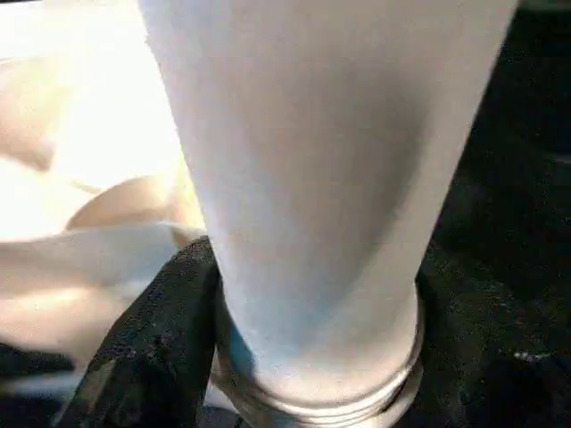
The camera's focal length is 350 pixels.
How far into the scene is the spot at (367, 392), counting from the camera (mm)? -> approximately 79 millimeters
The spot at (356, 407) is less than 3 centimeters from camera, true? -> no
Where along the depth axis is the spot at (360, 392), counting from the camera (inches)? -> approximately 3 inches
